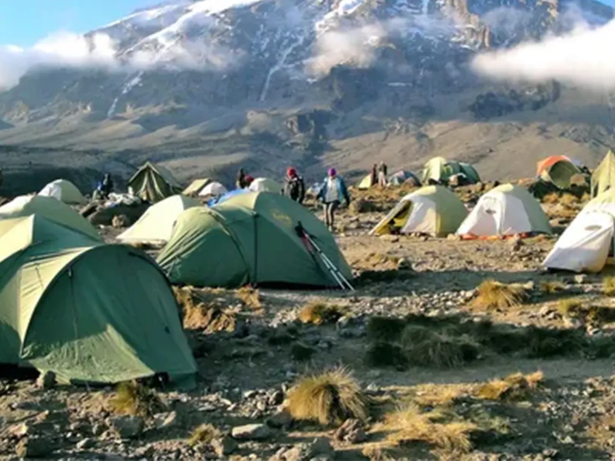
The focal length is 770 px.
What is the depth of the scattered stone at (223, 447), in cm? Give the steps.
Edges: (210, 444), (237, 444)
Real span ≈ 26.0 cm
Span in the image = 237 - 210 = 27 px
Distance from the camera = focal length · real span / span in the image = 770 · 26.0 / 27 = 741.5 cm
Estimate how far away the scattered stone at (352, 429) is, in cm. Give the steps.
Edges: (334, 434), (366, 434)
Real span ≈ 33.1 cm
Span in the image = 366 - 334 = 32 px
Distance from the camera = focal length · real span / span in the image = 770 · 33.1 / 32 = 796.5 cm
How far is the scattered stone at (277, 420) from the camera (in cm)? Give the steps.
Edges: (266, 419), (293, 419)
Real span ≈ 28.7 cm
Span in the image = 293 - 266 = 27 px
Distance from the camera = focal length · real span / span in the image = 770 · 28.7 / 27 = 818.5 cm
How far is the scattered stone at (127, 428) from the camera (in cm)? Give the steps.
Edges: (111, 428), (144, 426)
Real span ≈ 35.1 cm
Span in the image = √((144 - 111)² + (428 - 426)²) = 33 px
Distance from the camera = focal length · real span / span in the image = 770 · 35.1 / 33 = 819.0 cm
